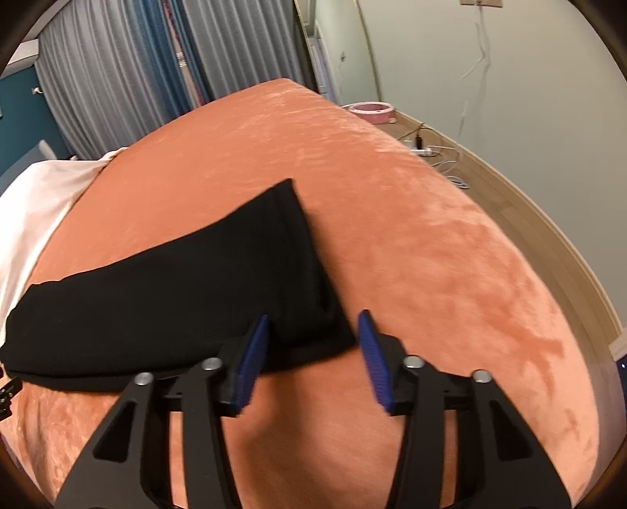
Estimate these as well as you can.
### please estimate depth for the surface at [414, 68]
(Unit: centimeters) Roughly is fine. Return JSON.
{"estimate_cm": 103}

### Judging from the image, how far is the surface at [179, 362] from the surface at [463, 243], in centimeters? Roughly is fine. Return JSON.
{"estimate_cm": 19}

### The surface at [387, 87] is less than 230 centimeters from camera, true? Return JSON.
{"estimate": true}

